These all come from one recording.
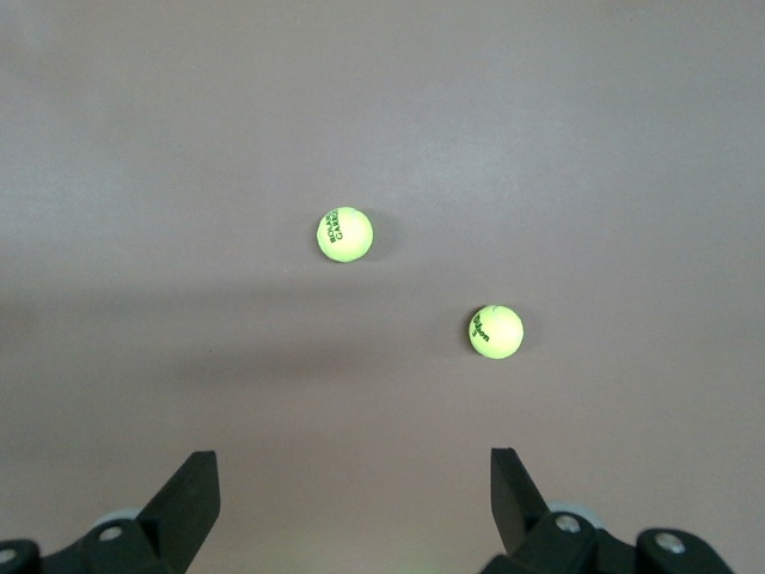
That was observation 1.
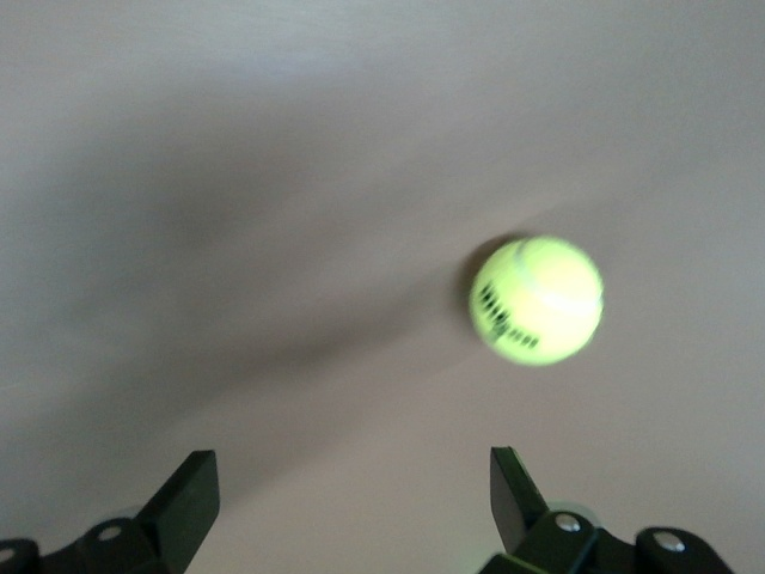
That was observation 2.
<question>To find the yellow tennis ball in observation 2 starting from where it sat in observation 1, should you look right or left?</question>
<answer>Right</answer>
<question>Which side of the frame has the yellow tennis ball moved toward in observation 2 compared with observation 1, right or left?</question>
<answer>Right</answer>
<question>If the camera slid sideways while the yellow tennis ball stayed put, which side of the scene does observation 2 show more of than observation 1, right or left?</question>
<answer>Left</answer>
